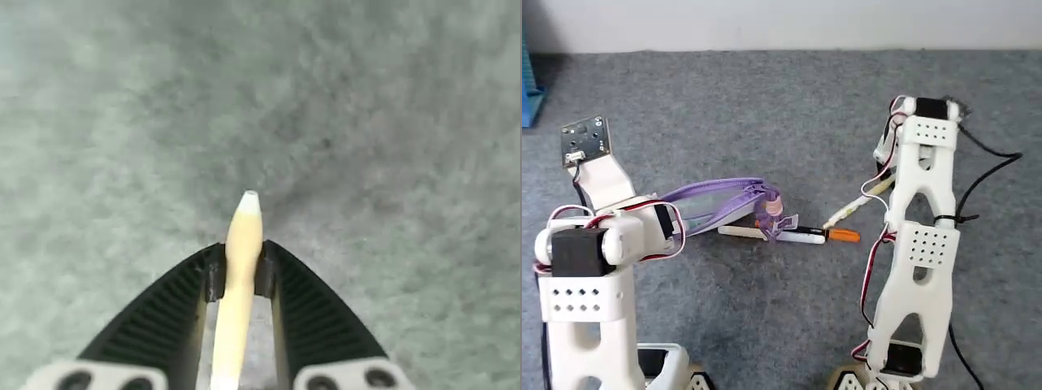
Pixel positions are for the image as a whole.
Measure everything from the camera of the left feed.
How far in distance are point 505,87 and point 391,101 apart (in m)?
0.036

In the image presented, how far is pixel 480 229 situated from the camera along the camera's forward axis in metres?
0.142

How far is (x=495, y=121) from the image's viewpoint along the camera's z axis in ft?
0.410

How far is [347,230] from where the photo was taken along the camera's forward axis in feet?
0.478

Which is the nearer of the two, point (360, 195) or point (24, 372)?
point (360, 195)

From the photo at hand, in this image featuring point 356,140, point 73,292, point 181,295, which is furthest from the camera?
point 73,292

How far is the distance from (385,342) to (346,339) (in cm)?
9.3

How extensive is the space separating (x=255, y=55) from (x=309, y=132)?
31mm

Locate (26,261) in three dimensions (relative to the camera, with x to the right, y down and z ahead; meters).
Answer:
(-0.104, 0.029, 0.159)

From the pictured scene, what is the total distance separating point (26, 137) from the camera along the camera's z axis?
13.5 centimetres

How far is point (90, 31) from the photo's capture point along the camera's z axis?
118mm

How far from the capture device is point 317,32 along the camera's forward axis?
115mm

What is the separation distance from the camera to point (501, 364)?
0.170 m

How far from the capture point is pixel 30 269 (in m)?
0.161

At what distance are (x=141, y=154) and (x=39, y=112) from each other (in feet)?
0.123

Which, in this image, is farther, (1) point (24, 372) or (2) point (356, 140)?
(1) point (24, 372)

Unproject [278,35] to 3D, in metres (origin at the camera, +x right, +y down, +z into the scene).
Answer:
(0.003, -0.050, 0.116)
